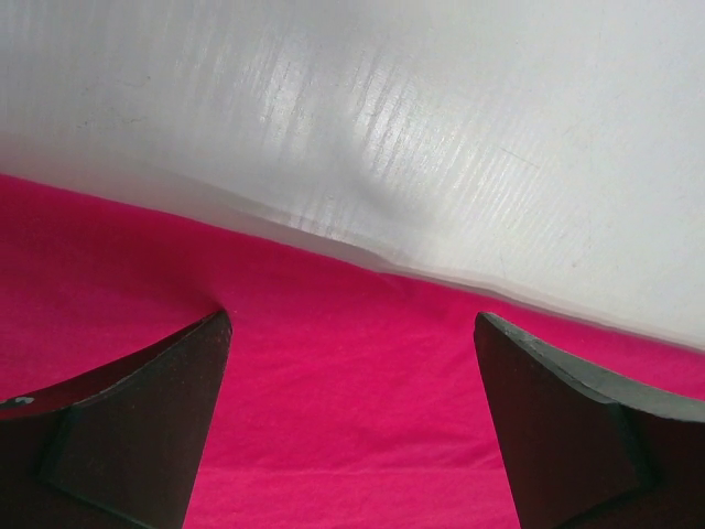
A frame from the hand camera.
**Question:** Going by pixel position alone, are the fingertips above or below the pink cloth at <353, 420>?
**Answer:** Above

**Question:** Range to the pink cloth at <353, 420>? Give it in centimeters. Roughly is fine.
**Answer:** Approximately 21 cm

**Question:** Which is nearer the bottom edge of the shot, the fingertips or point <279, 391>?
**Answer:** Point <279, 391>

